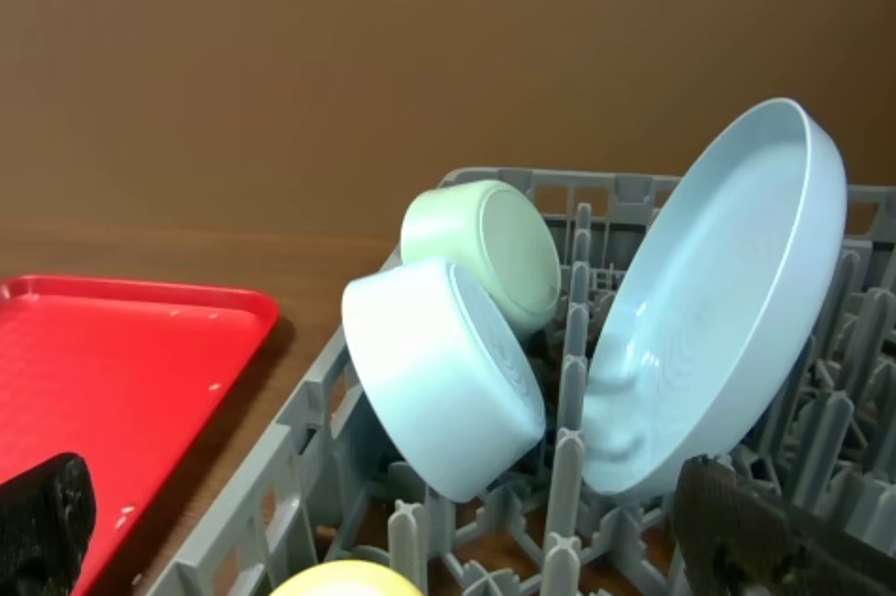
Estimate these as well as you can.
<question>7cm forward along the gripper axis — would that still leave it short of the grey rack at <885, 459>?
Options: No | Yes</question>
<answer>Yes</answer>
<question>what sideways move puts the gripper in line with the grey rack at <885, 459>?
Options: left 27cm | right 27cm</question>
<answer>right 27cm</answer>
